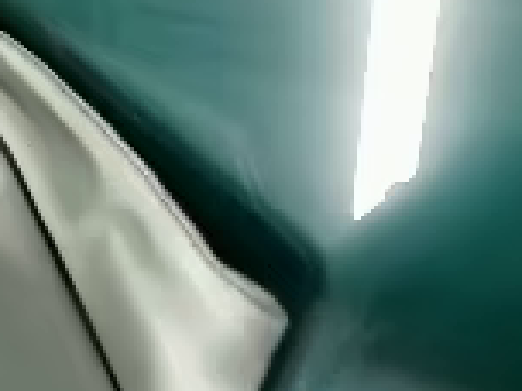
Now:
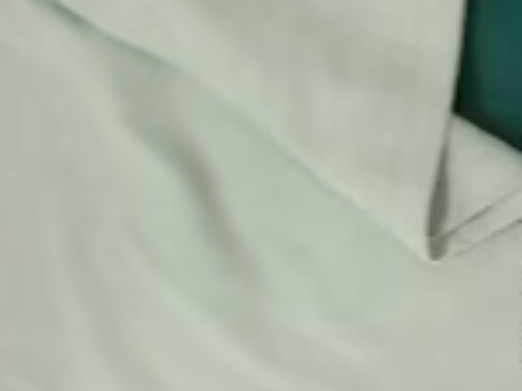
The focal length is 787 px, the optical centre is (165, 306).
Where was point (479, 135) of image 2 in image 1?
out of view
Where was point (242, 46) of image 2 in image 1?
out of view
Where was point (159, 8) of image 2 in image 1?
out of view
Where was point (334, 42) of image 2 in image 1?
out of view
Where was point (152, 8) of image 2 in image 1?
out of view
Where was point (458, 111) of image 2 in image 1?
out of view
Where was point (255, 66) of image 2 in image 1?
out of view
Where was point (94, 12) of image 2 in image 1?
out of view
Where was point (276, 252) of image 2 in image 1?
out of view
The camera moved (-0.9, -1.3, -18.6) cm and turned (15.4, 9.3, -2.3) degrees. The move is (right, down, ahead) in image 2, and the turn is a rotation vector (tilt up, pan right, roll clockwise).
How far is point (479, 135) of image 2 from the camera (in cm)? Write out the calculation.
Same point in image 1: out of view, so can't triangulate
Depth ≈ 29.0 cm
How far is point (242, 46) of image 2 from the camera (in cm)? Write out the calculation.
Same point in image 1: out of view, so can't triangulate
Depth ≈ 32.8 cm
